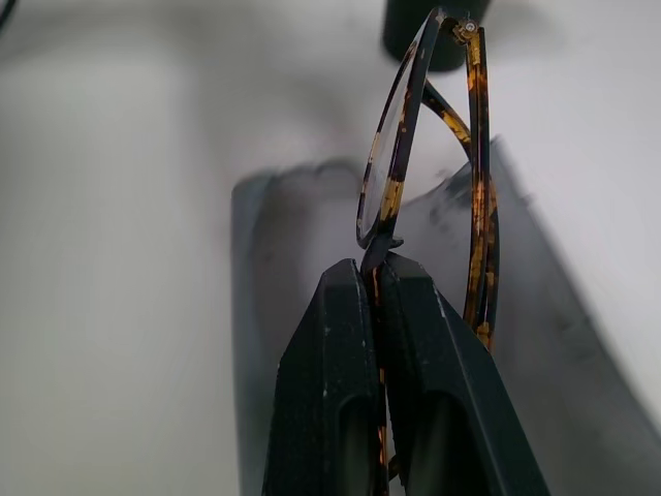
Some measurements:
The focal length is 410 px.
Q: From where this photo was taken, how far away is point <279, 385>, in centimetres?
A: approximately 6.3 centimetres
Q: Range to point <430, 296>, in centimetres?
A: approximately 7.1 centimetres
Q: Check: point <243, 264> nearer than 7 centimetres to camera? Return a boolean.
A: false
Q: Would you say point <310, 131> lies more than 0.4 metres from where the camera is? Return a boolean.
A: false
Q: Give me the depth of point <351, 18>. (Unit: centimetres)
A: approximately 28.2 centimetres
